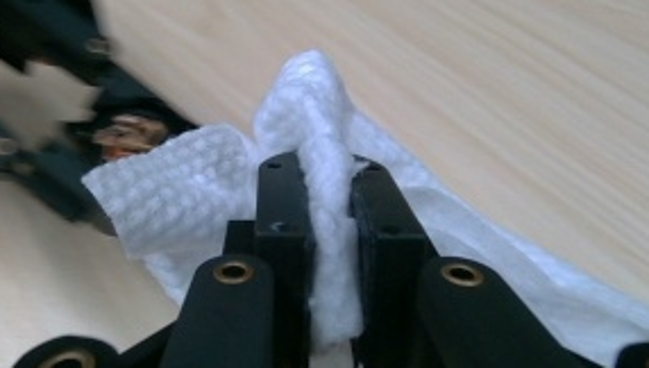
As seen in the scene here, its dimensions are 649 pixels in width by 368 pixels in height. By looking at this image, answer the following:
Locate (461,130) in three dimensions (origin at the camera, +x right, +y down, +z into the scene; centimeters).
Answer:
(6.0, -2.4, 22.7)

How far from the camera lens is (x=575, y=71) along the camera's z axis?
253 millimetres

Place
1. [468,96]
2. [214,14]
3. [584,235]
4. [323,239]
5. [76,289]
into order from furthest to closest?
[214,14], [468,96], [584,235], [76,289], [323,239]

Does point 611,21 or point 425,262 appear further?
point 611,21

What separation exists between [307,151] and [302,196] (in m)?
0.017

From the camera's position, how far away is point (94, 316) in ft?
0.549

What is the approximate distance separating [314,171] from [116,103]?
7.7 cm

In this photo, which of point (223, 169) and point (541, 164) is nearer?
point (223, 169)

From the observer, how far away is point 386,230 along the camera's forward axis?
3.11 inches

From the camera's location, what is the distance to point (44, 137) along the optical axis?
211mm

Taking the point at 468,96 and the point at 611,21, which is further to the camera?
the point at 611,21

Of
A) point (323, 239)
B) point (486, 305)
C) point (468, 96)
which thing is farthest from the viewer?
point (468, 96)

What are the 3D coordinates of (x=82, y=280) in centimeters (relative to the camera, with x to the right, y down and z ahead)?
(-8.9, 3.6, 17.5)

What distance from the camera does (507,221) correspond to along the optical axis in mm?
200

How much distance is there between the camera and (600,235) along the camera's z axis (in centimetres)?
20.0

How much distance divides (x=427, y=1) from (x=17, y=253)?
0.798 ft

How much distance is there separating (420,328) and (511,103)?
193 mm

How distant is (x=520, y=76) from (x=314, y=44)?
0.103 m

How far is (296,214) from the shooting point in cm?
7.9

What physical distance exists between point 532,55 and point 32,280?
250 mm

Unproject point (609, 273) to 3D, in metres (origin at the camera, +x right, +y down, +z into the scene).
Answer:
(0.101, 0.032, 0.190)

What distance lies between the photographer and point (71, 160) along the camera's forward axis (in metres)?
0.130

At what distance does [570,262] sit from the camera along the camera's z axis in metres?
0.191
